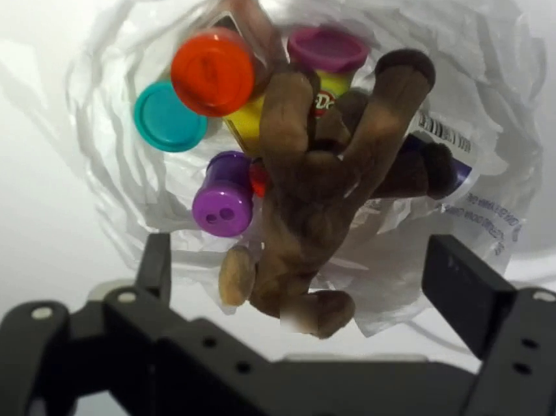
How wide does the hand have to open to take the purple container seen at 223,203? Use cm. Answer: approximately 4.1 centimeters
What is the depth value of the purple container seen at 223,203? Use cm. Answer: approximately 34.9 centimeters
